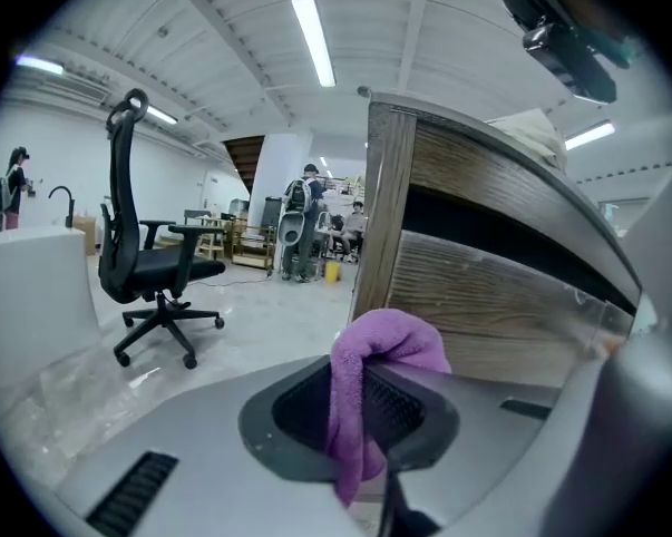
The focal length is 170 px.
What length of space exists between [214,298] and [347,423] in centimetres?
167.2

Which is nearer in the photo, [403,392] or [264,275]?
[403,392]

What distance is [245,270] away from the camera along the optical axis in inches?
95.28

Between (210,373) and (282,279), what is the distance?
1.753 meters

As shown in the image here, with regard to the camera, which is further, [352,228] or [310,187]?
[352,228]

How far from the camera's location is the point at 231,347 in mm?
797

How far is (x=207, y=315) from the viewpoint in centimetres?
87.9

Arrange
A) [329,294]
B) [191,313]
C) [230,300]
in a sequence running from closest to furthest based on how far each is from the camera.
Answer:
1. [191,313]
2. [230,300]
3. [329,294]

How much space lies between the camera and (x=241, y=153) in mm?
3473

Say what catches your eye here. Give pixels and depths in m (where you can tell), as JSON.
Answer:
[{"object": "black office chair", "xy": [147, 259]}, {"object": "wood-grain cabinet", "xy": [480, 269]}, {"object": "purple cloth", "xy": [348, 381], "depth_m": 0.084}]

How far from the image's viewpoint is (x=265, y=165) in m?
2.955

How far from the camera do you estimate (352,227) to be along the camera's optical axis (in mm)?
3403

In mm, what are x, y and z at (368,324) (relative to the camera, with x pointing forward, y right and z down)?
(91, 18, 32)

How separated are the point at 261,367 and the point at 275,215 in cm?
305.2

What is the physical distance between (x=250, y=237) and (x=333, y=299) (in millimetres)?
2129

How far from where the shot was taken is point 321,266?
2713mm

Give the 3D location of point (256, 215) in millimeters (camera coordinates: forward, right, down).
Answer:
(3151, -1588, -1073)

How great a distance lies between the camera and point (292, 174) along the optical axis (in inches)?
106.95
